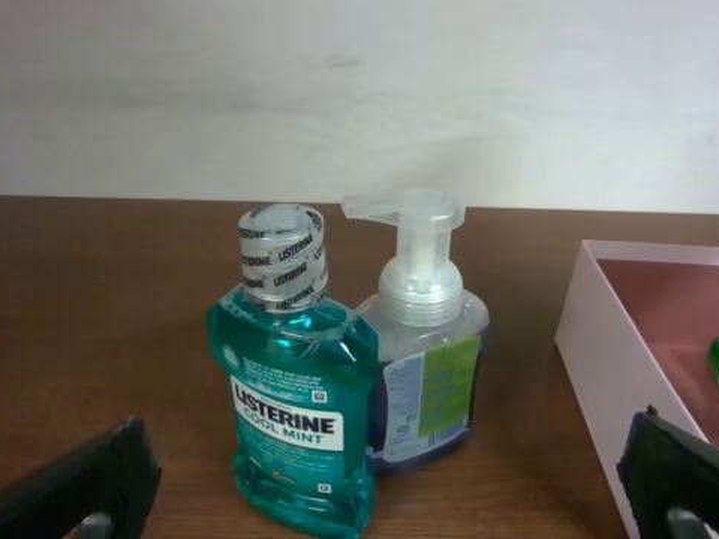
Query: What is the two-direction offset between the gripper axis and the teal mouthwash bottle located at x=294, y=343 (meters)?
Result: 0.037 m to the left, 0.035 m down.
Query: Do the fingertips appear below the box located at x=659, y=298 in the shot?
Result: Yep.
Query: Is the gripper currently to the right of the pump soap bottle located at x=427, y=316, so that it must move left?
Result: Nope.
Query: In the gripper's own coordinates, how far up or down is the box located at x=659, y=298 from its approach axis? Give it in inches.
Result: 4.3 in down.
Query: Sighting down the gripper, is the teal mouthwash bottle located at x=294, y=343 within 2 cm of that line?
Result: Nope.
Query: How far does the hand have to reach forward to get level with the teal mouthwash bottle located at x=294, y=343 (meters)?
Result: 0.084 m.
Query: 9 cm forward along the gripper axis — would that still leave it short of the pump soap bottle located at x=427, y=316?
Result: Yep.
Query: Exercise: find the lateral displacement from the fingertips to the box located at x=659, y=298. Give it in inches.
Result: 8.0 in to the right.
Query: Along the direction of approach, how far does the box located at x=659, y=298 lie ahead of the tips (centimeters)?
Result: 25.1 cm.
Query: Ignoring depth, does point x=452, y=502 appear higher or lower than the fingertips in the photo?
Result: Lower.
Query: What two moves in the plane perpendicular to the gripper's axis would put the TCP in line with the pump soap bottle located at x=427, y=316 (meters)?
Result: 0.017 m to the right, 0.049 m down.
